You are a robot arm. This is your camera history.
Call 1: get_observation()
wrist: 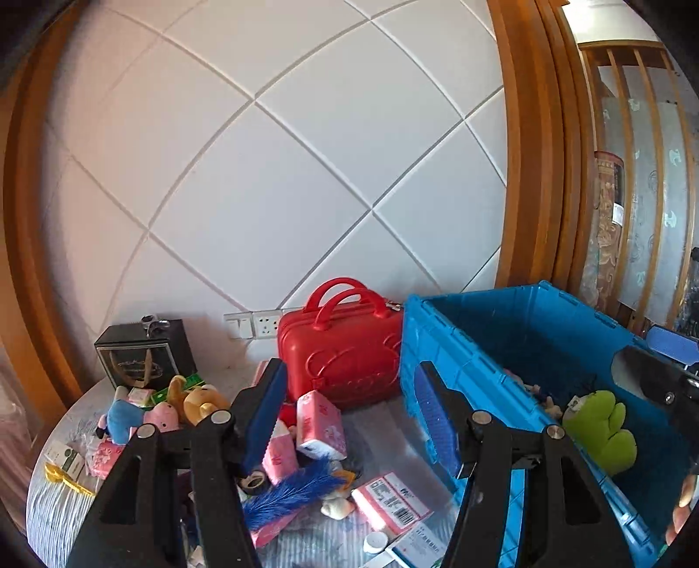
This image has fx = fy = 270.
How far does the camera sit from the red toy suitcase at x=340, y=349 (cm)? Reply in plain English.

Looking through the camera, the red toy suitcase at x=340, y=349 is about 49.4 cm away.

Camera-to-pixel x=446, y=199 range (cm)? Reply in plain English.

In camera coordinates, pixel x=446, y=199 has a depth of 69.2 cm.

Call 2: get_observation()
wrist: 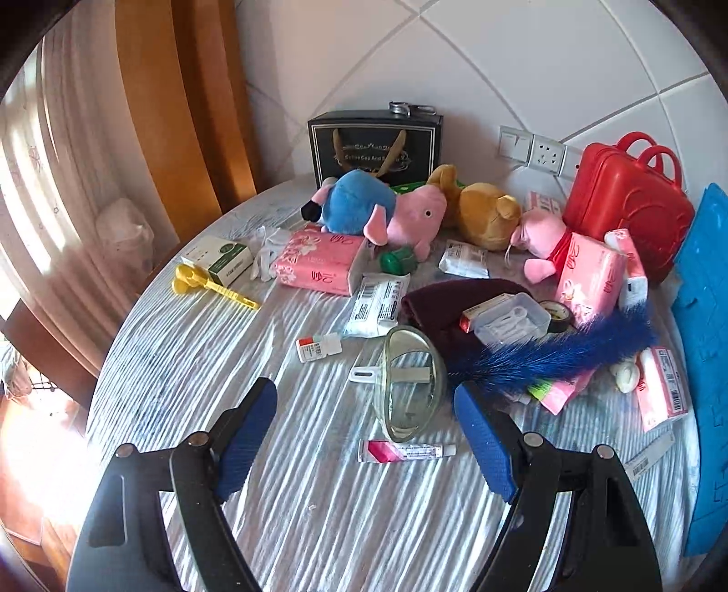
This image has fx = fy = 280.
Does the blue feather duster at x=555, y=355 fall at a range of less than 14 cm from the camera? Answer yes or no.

No.

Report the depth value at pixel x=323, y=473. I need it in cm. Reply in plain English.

Along the camera's viewing axis, pixel x=323, y=473 is 23.7 cm out.

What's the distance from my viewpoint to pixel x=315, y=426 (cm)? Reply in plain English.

Seen from the camera, pixel x=315, y=426 lies at a depth of 27.0 cm.

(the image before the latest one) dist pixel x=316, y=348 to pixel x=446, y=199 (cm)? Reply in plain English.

The real-world distance between pixel x=316, y=348 and pixel x=446, y=199 is approximately 54.1 cm.

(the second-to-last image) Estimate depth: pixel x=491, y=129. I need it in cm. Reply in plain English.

The depth of pixel x=491, y=129 is 63.5 cm.

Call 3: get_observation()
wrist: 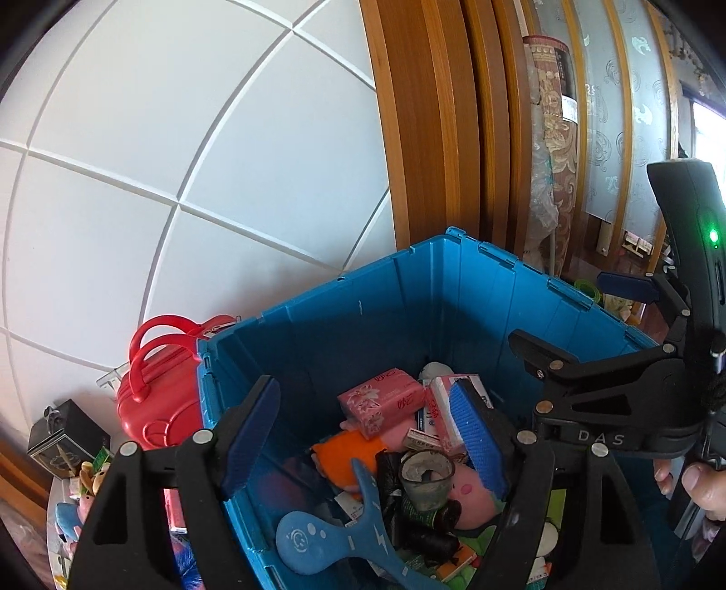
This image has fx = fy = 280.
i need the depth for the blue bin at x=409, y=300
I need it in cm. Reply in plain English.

The estimated depth of the blue bin at x=409, y=300 from the camera is 42.4 cm.

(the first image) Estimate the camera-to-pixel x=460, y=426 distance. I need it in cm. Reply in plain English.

Looking through the camera, pixel x=460, y=426 is about 7.0 cm away.

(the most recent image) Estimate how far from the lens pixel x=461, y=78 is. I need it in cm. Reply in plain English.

Looking through the camera, pixel x=461, y=78 is about 39.4 cm away.

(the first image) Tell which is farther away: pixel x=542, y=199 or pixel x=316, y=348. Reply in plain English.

Checking pixel x=542, y=199 against pixel x=316, y=348, the farther from the camera turns out to be pixel x=542, y=199.

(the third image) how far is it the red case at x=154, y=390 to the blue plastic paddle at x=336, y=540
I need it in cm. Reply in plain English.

The estimated distance from the blue plastic paddle at x=336, y=540 to the red case at x=154, y=390 is 33.2 cm.

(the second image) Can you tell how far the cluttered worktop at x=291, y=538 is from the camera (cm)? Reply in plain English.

The distance from the camera to the cluttered worktop at x=291, y=538 is 19.2 cm.

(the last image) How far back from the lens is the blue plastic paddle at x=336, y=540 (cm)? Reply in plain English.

From the lens, the blue plastic paddle at x=336, y=540 is about 16.7 cm away.

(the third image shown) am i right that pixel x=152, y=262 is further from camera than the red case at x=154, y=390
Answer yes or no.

Yes.

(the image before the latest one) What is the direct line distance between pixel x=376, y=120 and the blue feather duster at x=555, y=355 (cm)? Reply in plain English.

The actual distance between pixel x=376, y=120 and the blue feather duster at x=555, y=355 is close to 49.1 cm.

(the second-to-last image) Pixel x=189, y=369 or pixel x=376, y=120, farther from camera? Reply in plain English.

Between pixel x=376, y=120 and pixel x=189, y=369, the one that lies farther from the camera is pixel x=376, y=120.

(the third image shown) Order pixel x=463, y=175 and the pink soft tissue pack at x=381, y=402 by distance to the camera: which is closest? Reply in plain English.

For pixel x=463, y=175 versus the pink soft tissue pack at x=381, y=402, closer to the camera is the pink soft tissue pack at x=381, y=402.

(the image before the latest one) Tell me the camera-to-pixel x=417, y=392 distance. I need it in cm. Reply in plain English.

Relative to the camera, pixel x=417, y=392 sits at a depth of 28.4 cm.

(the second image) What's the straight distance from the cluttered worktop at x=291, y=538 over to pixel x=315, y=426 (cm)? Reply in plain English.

Going straight from the cluttered worktop at x=291, y=538 to pixel x=315, y=426 covers 12.4 cm.

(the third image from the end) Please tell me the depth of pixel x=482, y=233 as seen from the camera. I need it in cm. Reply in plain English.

The range from the camera to pixel x=482, y=233 is 76.4 cm.

